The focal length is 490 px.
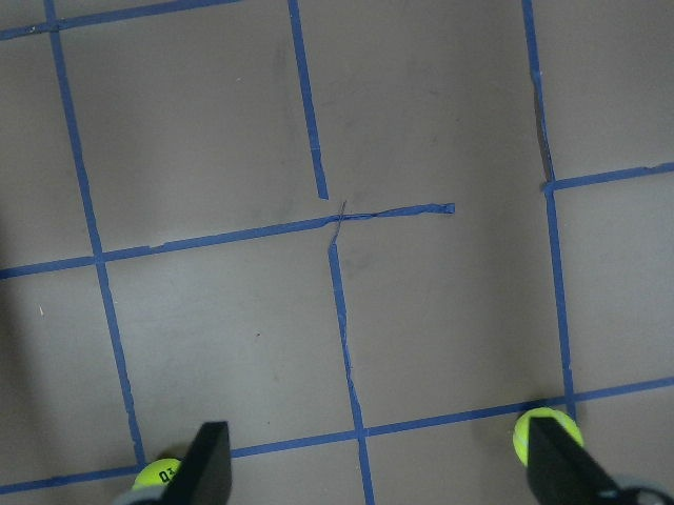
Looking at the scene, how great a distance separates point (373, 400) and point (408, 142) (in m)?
0.284

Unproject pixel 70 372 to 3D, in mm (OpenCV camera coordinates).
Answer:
(-292, 129, 531)

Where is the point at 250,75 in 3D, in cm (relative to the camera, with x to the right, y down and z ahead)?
(-9.0, -18.4, 50.0)

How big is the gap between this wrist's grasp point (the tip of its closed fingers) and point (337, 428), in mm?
411

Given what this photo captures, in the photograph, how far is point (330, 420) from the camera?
0.546m

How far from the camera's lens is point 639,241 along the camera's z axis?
53.2 cm

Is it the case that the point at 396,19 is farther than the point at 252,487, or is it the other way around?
the point at 252,487

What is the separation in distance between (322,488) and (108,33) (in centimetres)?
53.9

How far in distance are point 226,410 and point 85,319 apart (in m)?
0.181

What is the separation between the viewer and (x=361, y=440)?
0.550 m

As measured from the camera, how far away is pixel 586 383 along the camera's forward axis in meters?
0.549

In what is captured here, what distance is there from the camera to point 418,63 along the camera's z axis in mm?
504

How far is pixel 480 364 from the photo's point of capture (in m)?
0.543

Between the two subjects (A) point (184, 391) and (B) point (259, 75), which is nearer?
(B) point (259, 75)

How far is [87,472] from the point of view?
545 mm

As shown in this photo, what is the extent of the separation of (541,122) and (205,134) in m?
0.352

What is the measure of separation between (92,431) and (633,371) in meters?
0.609

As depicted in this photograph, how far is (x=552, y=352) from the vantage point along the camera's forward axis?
0.544 metres

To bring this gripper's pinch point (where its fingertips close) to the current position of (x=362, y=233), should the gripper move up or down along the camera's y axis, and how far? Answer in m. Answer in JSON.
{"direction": "up", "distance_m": 0.081}

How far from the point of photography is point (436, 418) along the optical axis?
549mm

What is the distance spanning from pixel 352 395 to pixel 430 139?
0.291 metres

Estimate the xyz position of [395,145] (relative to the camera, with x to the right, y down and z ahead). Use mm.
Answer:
(60, -114, 513)

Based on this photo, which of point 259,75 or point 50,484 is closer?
point 259,75

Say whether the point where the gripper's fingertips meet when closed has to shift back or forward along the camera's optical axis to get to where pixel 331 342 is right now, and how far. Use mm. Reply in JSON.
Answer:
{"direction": "forward", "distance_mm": 375}

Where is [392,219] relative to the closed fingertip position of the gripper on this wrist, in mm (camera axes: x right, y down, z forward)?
(45, -95, 362)
